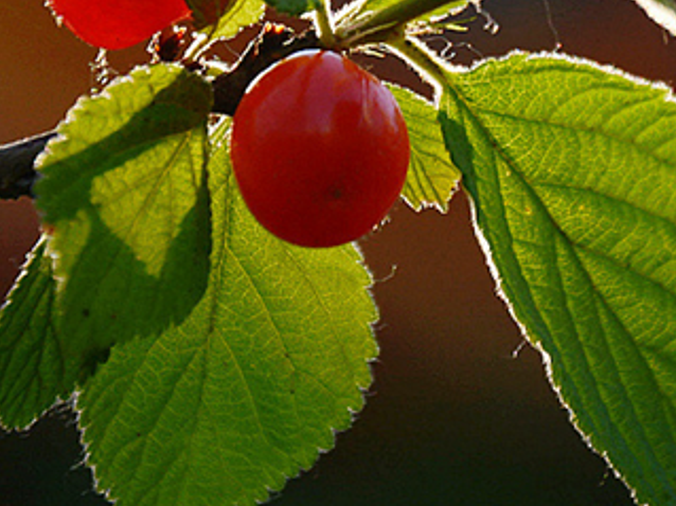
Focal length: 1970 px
The range from the camera to the red cherry at (318, 149) is 12.3 centimeters.
A straight line from the spot at pixel (674, 149) to the red cherry at (318, 149) would be 2.3 centimeters long.
The range from the camera to the spot at pixel (674, 149) is 12.7 centimeters.
Looking through the camera, the spot at pixel (314, 145) is about 12.3 centimeters away.
The depth at the spot at pixel (636, 263) is 12.9 centimeters.
Judging by eye, the spot at pixel (602, 422) is 12.5 centimeters from the camera.
As the crow flies, the spot at pixel (314, 145) to the spot at pixel (636, 263) is 2.3 centimeters.
